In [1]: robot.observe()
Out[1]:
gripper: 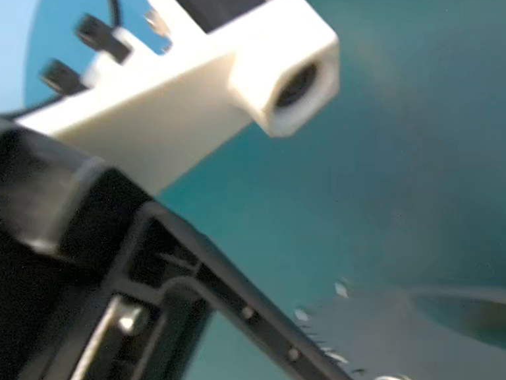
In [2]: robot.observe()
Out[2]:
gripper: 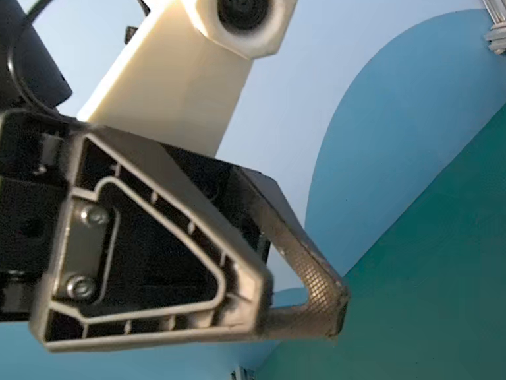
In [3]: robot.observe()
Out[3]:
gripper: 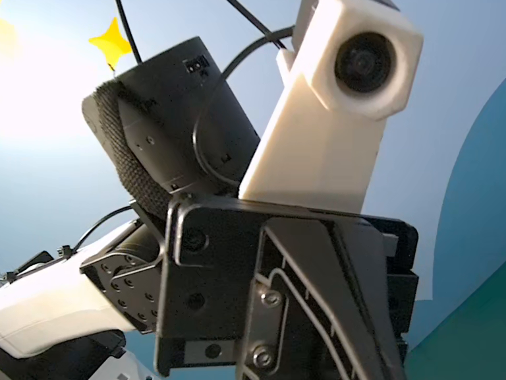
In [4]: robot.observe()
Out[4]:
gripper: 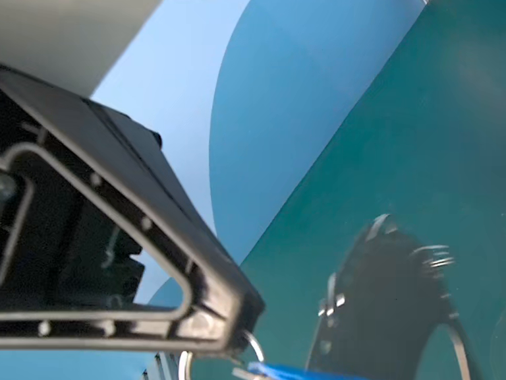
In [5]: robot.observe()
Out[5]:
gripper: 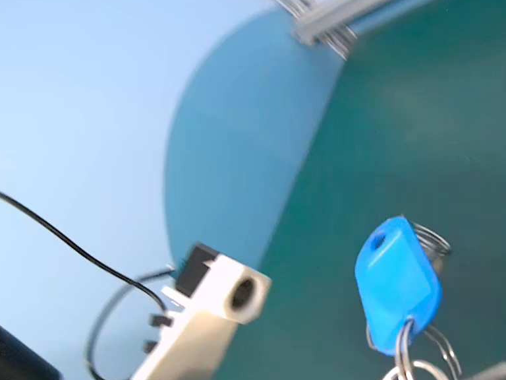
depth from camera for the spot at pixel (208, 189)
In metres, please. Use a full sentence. The distance between the lens and the spot at pixel (208, 189) is 0.781 meters.
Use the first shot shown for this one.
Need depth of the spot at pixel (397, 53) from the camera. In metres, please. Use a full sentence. The depth of the spot at pixel (397, 53) is 0.380 meters.
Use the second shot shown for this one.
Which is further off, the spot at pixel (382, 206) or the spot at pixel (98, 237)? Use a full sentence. Between the spot at pixel (98, 237) and the spot at pixel (382, 206), the one that lies farther from the camera is the spot at pixel (382, 206).
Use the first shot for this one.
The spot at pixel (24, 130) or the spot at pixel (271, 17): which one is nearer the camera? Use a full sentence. In the depth comparison of the spot at pixel (24, 130) and the spot at pixel (271, 17), the closer one is the spot at pixel (24, 130).
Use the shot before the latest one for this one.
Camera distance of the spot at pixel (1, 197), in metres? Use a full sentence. The spot at pixel (1, 197) sits 0.133 meters from the camera.
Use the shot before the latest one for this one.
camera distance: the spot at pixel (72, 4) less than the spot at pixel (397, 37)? yes
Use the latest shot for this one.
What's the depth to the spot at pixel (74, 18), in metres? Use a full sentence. From the lens, the spot at pixel (74, 18) is about 0.733 meters away.
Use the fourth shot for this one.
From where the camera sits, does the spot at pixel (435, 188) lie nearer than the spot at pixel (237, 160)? yes
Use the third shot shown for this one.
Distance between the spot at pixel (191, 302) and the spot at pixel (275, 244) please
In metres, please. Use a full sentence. The vector from the spot at pixel (191, 302) to the spot at pixel (275, 244) has a length of 0.037 meters.
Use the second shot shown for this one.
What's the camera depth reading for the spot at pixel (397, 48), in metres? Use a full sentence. The picture puts the spot at pixel (397, 48) at a depth of 0.719 meters.
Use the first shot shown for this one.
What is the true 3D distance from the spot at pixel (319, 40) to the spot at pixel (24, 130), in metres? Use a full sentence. The spot at pixel (319, 40) and the spot at pixel (24, 130) sit about 0.072 meters from each other.
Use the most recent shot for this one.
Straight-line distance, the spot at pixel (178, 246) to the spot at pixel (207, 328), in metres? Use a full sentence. The Euclidean distance from the spot at pixel (178, 246) to the spot at pixel (207, 328) measures 0.513 meters.
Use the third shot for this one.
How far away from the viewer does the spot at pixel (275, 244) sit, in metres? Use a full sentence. As far as I can tell, the spot at pixel (275, 244) is 0.164 meters from the camera.
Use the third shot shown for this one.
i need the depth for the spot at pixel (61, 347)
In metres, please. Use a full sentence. The depth of the spot at pixel (61, 347) is 0.449 meters.
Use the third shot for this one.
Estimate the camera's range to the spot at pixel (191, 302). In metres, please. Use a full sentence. The spot at pixel (191, 302) lies at roughly 0.175 meters from the camera.
